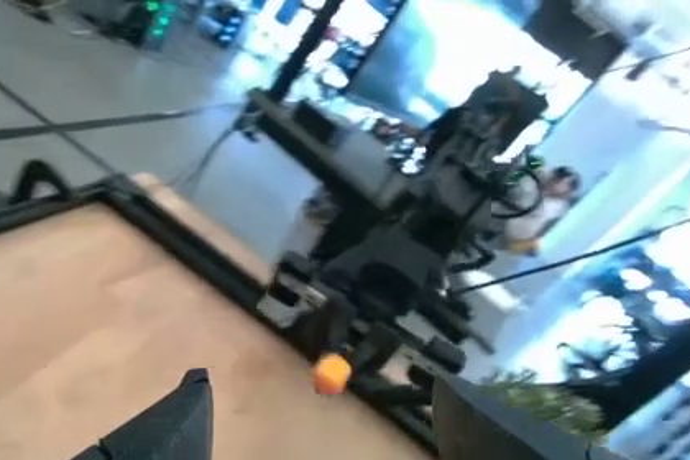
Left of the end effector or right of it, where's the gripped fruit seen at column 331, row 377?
To grasp the gripped fruit seen at column 331, row 377, the jaws have to slide right.
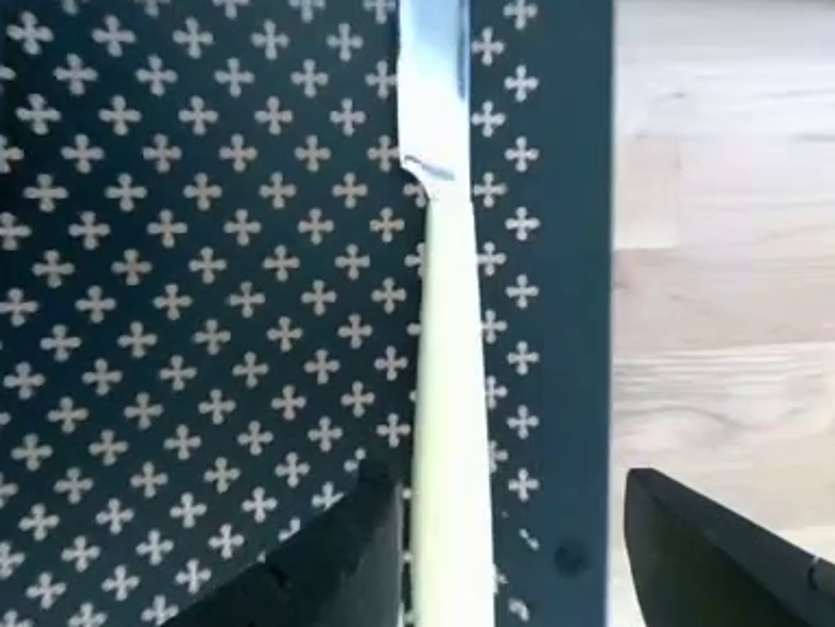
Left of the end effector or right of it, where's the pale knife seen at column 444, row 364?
To grasp the pale knife seen at column 444, row 364, the jaws have to slide left.
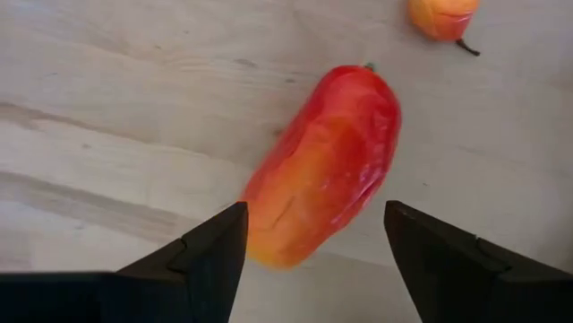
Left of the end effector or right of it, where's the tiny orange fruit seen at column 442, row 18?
To grasp the tiny orange fruit seen at column 442, row 18, the jaws have to slide right.
